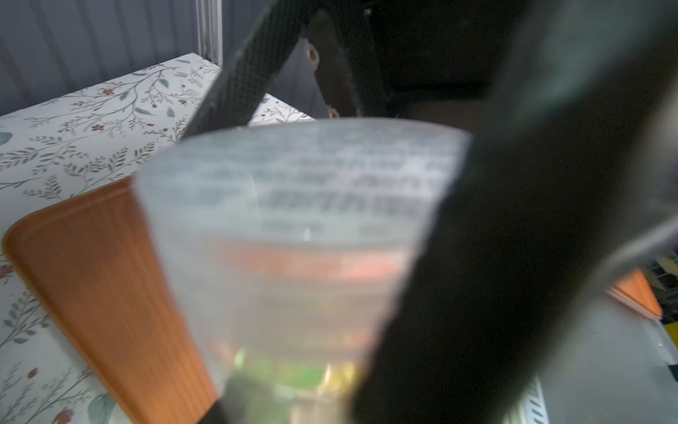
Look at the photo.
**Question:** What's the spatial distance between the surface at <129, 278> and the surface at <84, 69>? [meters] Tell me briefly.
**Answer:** Close to 0.38 m.

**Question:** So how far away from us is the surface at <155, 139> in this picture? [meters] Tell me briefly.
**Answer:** 0.39 m, roughly.

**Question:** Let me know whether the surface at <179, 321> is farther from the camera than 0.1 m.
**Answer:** Yes.

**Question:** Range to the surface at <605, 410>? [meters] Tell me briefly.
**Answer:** Depth: 0.39 m.

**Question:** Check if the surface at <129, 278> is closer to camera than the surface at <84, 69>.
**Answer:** Yes.

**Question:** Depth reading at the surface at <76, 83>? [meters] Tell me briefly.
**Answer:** It's roughly 0.40 m from the lens.

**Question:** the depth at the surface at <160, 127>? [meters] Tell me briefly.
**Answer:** Around 0.41 m.

